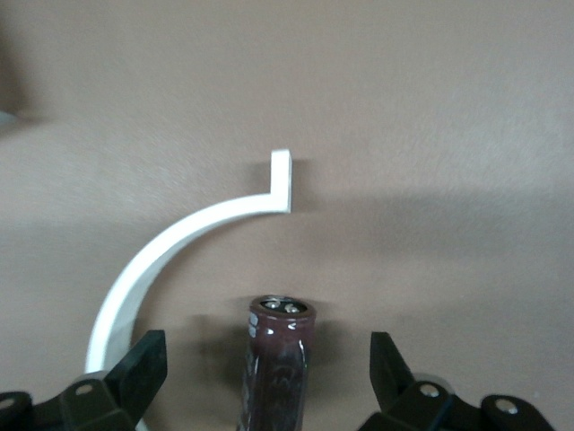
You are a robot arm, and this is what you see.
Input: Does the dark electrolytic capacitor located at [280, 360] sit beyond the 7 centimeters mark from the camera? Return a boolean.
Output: True
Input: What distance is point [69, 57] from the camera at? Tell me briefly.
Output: Maybe 16.5 centimeters.
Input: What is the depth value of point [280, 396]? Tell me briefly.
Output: Maybe 14.3 centimeters.
